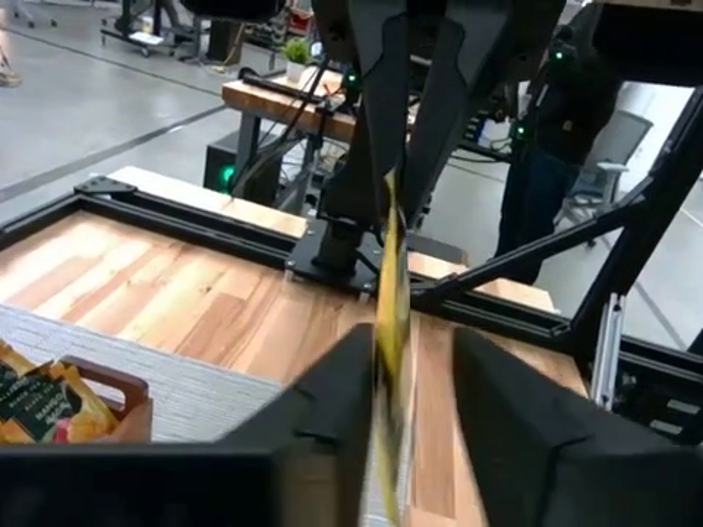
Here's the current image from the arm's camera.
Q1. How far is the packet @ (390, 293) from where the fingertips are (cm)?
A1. The fingertips are 1.5 centimetres from the packet @ (390, 293).

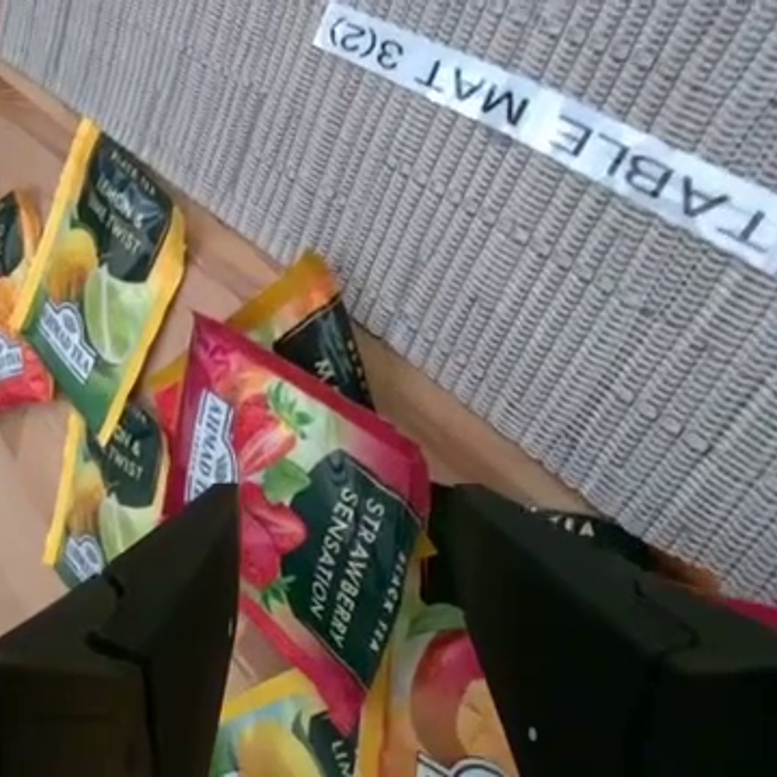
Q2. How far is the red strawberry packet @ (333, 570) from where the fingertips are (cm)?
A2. The fingertips are 3.8 centimetres from the red strawberry packet @ (333, 570).

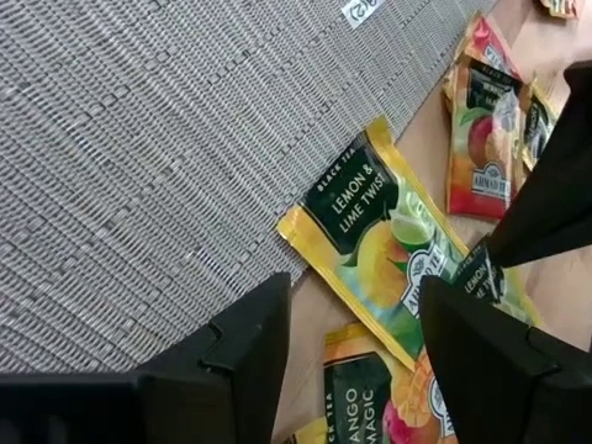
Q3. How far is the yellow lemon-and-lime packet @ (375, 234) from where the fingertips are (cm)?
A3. The fingertips are 4.3 centimetres from the yellow lemon-and-lime packet @ (375, 234).

